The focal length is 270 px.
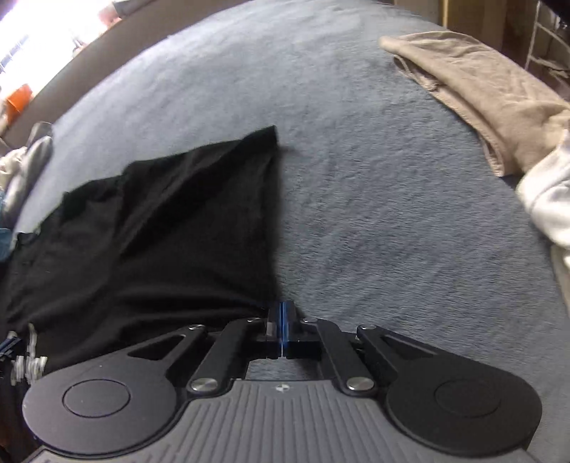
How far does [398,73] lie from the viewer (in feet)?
0.714

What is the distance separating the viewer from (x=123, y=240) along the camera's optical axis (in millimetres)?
201

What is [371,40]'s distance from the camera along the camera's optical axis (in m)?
0.259

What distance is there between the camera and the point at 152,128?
0.890ft

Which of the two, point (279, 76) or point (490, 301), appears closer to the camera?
point (490, 301)

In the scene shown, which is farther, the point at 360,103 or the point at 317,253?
the point at 360,103

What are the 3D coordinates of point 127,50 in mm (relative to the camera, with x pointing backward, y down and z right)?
(-903, -1000, -822)

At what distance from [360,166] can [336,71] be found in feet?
0.459

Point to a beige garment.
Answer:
[477, 89]

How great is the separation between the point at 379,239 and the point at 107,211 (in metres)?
0.248

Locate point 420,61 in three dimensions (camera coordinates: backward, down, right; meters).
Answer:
(-0.184, -0.174, 0.126)

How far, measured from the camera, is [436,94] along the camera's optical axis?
0.187 m

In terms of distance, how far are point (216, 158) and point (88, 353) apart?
0.199 metres

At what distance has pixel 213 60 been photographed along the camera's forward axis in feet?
1.045

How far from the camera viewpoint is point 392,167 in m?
0.174

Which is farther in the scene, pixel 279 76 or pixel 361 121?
pixel 279 76

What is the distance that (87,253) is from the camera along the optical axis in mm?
207

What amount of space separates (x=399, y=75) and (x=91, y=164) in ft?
1.314
